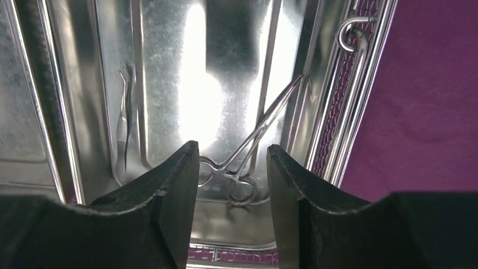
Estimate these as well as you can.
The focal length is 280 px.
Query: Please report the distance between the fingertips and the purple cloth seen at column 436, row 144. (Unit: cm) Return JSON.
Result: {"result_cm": 19.1}
